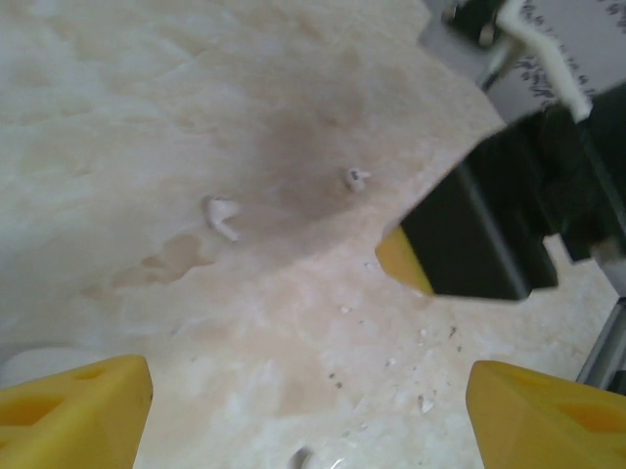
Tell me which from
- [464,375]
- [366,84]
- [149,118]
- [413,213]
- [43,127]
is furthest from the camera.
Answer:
[366,84]

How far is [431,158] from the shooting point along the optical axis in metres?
0.454

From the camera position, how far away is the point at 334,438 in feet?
0.810

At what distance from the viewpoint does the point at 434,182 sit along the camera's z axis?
1.432 feet

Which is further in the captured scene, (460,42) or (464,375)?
(464,375)

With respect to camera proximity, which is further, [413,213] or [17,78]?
[17,78]

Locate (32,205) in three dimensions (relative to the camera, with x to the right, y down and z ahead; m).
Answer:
(-0.152, -0.018, 0.212)

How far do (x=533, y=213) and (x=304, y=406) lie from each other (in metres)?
0.178

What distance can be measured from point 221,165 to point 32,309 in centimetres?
15.3

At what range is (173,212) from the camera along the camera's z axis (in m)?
0.254

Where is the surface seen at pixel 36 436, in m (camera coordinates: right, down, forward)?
(-0.042, 0.031, 0.059)

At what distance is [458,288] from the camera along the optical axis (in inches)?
6.22

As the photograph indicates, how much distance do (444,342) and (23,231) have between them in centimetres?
31.8

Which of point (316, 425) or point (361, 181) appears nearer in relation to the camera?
point (316, 425)

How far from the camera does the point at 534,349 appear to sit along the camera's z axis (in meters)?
0.402

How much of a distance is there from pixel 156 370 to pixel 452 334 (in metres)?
0.254

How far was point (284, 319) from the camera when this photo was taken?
264 millimetres

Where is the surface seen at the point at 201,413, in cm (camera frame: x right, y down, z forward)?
(-5.8, 9.8, 21.3)

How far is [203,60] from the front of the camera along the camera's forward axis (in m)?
0.328

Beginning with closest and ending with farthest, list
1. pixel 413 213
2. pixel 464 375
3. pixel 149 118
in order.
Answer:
pixel 413 213, pixel 149 118, pixel 464 375

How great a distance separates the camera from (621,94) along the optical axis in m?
0.144

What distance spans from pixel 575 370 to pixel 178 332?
43.8cm
